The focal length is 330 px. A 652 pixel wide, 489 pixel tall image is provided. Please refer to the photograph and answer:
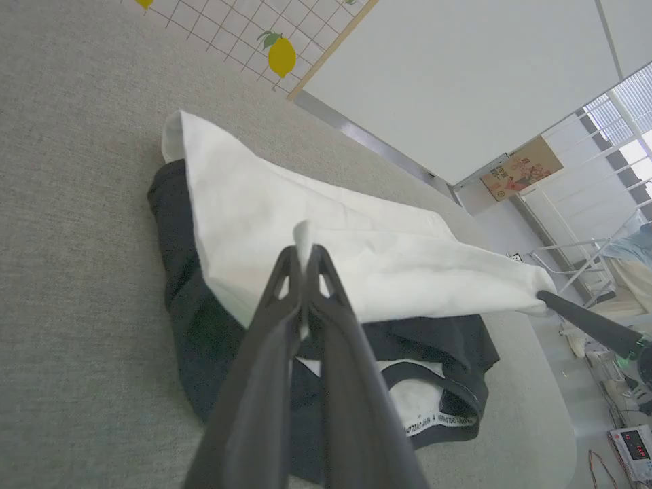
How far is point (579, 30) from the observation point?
1104 millimetres

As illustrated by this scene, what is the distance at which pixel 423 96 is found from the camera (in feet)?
4.087

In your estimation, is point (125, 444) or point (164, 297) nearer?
point (125, 444)

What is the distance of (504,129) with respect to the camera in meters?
1.459

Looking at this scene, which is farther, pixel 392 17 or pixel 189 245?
pixel 392 17

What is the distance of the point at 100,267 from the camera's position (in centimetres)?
14.5

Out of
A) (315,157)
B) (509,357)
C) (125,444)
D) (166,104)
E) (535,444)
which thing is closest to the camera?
(125,444)

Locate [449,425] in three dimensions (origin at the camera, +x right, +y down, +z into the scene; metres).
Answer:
(0.100, 0.148, 0.286)

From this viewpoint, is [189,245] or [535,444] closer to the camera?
[189,245]

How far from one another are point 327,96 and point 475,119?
62.7 cm

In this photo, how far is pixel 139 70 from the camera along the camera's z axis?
22.1cm

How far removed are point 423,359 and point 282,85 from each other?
0.832m

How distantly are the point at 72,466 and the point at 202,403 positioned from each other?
0.053m

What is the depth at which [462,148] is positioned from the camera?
1.527m

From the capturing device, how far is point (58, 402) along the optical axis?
0.114 metres

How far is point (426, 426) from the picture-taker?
0.269 metres

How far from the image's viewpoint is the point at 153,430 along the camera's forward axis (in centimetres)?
13.5

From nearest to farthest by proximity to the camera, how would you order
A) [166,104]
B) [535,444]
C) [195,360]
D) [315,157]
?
[195,360], [166,104], [315,157], [535,444]

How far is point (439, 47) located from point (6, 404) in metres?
1.291

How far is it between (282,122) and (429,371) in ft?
0.879

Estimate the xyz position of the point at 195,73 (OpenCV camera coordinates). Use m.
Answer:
(-0.110, -0.144, 0.265)

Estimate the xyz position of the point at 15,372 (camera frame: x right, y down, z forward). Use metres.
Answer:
(-0.112, 0.047, 0.108)

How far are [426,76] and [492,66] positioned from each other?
0.758 feet
